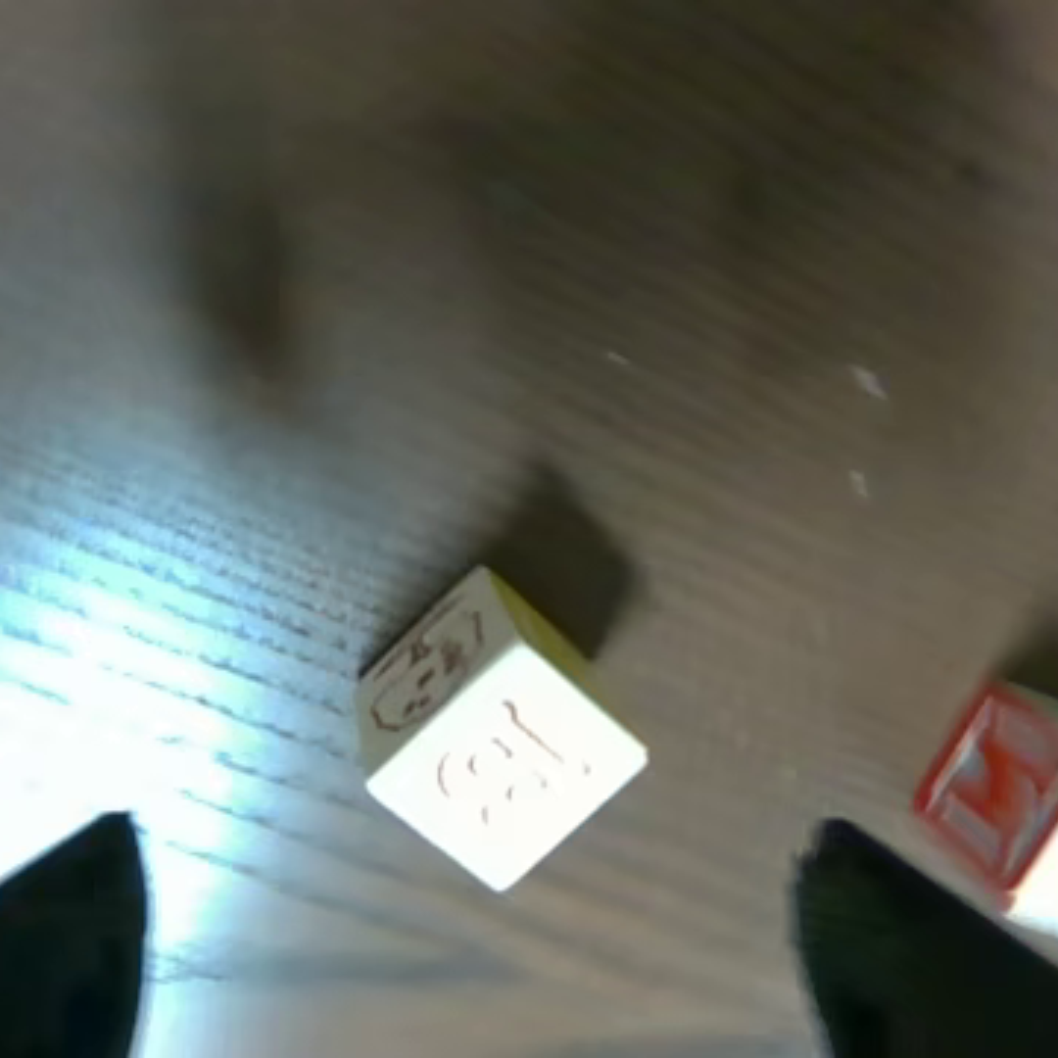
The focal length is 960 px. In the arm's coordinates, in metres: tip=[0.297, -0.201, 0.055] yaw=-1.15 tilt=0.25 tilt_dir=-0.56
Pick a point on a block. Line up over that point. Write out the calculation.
Block: at (504, 753)
Going straight down, the gripper lands at: (406, 681)
Error right in the image ≈ 0.012 m
Error up in the image ≈ -0.008 m
Image right, in the arm's axes = (cos(yaw), sin(yaw)) = (cos(-1.15), sin(-1.15)) = (0.408, -0.913)
Image up, in the arm's axes = (-sin(yaw), cos(yaw)) = (0.913, 0.408)
Move = error right × image right + error up × image up = 0.012 × (0.408, -0.913) + (-0.008) × (0.913, 0.408) = (-0.002, -0.014) m
Target = tip + move = (0.297, -0.201) + (-0.002, -0.014) = (0.295, -0.215) m
Distance to move = √((-0.002)² + (-0.014)²) = 0.014 m
Lined up to begin with (within 0.02 m)? 0.014 < 0.02, so yes
